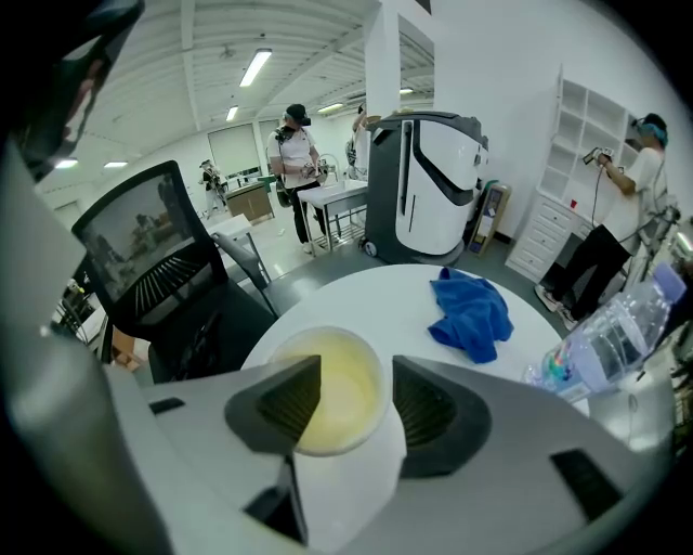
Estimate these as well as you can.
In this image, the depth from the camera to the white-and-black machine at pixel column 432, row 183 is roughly 0.749 metres.
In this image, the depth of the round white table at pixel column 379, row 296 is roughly 0.246 metres.
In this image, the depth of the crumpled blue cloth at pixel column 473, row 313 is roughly 0.166 metres.
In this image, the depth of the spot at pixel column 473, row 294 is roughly 0.187 metres.
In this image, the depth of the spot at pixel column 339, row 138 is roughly 4.306 metres.
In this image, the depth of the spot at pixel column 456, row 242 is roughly 1.022 metres.
